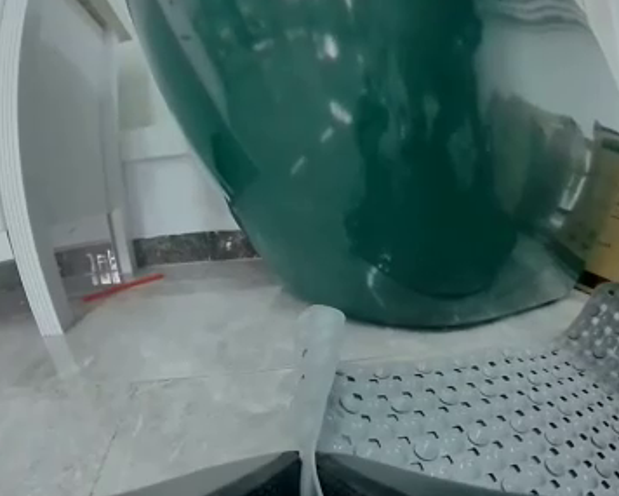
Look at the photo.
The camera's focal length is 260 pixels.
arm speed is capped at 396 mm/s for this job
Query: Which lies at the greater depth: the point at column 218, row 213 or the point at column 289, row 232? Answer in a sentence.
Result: Between the point at column 218, row 213 and the point at column 289, row 232, the greater distance from the camera belongs to the point at column 218, row 213.
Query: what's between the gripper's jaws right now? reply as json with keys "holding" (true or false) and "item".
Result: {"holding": true, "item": "pale, translucent strip-like object"}
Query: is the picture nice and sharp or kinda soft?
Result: it's kinda soft and blurry, without much fine detail.
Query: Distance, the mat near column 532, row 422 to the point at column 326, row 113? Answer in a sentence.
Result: distance from the mat near column 532, row 422 to the point at column 326, row 113 is roughly 37.9cm
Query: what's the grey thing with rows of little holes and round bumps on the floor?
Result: a grey plastic mat
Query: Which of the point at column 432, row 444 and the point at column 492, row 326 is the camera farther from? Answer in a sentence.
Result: Ranking the point at column 432, row 444 and the point at column 492, row 326 by depth, the farther comes out as the point at column 492, row 326.
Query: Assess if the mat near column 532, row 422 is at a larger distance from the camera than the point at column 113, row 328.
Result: No.
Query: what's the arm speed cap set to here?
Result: the arm speed is capped at 396 mm/s.
